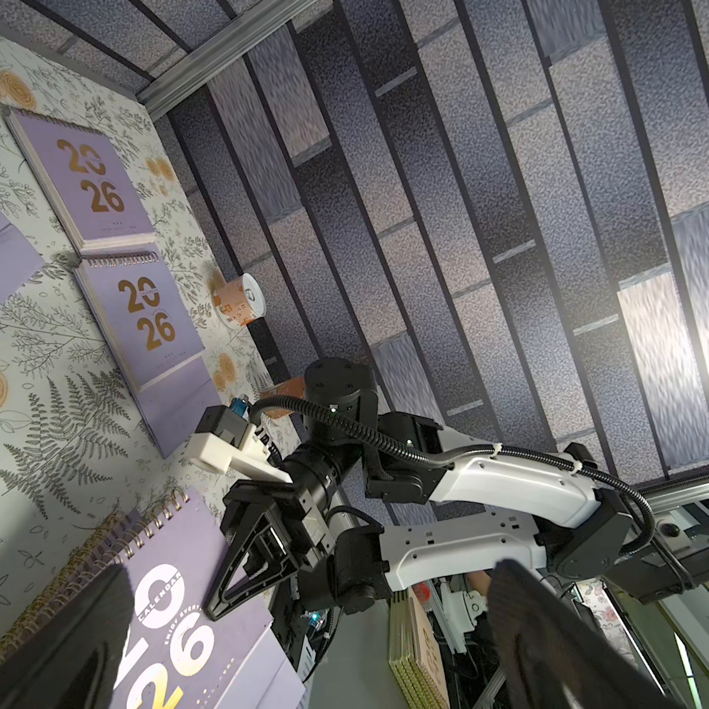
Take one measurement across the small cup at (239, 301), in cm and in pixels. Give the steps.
True span ~ 7.1 cm
Edges: (229, 282), (251, 321)
Span in pixels = sqrt((251 - 229)**2 + (321 - 282)**2) = 45 px
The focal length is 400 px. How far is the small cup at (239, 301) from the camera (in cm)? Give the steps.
Distance = focal length * true span / span in pixels = 400 * 7.1 / 45 = 63.1 cm
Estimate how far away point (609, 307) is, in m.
0.692
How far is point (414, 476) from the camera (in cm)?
38.9
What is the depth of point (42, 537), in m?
0.298
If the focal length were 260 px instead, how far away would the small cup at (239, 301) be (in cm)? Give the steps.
Distance = focal length * true span / span in pixels = 260 * 7.1 / 45 = 41.0 cm
